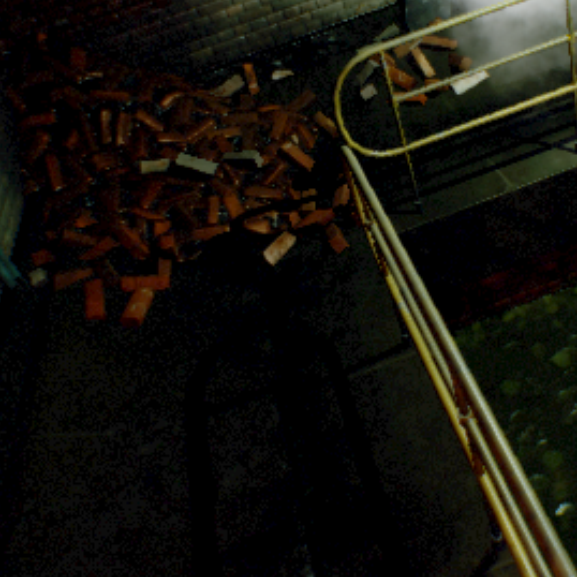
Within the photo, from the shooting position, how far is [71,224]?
526 cm

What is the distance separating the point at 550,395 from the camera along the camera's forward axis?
6360 millimetres

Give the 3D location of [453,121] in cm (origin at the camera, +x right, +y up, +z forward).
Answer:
(136, 138, 536)

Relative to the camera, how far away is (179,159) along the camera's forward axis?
546 cm

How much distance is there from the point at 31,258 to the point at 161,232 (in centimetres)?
92

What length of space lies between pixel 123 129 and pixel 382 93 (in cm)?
223

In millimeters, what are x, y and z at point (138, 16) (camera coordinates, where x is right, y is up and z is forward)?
(-1273, 2363, 5736)

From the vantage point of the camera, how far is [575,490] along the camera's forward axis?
7458 mm

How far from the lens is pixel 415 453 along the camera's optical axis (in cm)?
353

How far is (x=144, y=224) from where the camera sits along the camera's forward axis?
5.29m

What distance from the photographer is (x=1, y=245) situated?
4650 millimetres

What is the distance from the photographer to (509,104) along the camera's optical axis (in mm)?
5289

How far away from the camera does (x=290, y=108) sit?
5.87m

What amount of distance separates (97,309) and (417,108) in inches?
119

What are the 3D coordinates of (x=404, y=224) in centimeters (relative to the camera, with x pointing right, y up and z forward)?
(84, 49, 481)
